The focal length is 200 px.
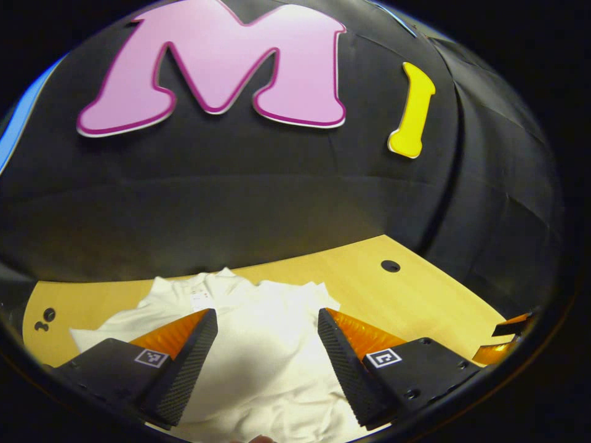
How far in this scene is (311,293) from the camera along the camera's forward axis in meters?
0.332

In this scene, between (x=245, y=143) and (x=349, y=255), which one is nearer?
(x=245, y=143)

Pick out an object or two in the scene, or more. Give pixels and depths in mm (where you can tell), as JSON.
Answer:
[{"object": "white garment", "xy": [257, 344], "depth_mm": 224}, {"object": "wooden table", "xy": [429, 301]}]

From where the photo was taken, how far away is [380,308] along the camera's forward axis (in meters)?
0.324

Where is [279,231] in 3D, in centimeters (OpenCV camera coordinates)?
(-2.8, 1.9, 34.5)

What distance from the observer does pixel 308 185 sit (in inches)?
11.95

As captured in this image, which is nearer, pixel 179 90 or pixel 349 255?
pixel 179 90

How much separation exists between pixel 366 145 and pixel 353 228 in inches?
8.88

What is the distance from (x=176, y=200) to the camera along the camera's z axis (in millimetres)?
218

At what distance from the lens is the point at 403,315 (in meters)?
0.302

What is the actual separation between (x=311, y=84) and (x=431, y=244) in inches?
32.21

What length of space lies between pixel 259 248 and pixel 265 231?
50 mm

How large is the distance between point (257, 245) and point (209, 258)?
0.304 ft

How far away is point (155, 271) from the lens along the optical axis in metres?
0.285

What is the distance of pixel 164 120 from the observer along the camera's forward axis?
14.9cm

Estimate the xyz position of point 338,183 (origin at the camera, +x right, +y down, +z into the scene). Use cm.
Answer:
(7.5, -7.4, 33.1)

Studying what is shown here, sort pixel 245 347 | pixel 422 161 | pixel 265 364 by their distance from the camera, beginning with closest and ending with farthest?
1. pixel 265 364
2. pixel 245 347
3. pixel 422 161

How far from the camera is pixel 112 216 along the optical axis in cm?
18.1
